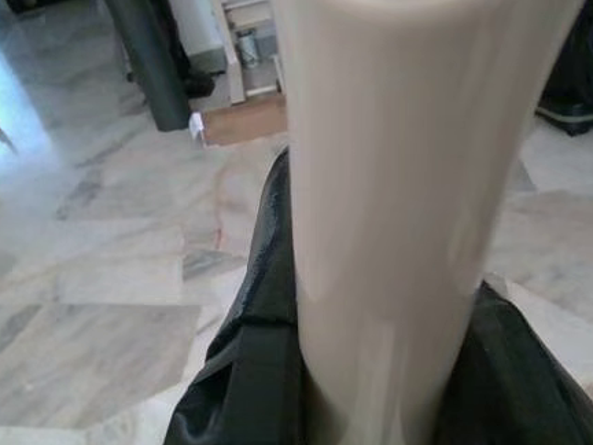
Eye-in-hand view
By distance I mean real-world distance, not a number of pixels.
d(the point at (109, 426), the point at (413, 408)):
100.4cm.
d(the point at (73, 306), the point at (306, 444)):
124.9cm.
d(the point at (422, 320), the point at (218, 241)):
125.1cm.
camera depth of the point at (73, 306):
122.3cm.
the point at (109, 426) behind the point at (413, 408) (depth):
88.8cm.
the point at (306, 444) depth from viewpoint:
7.9cm.
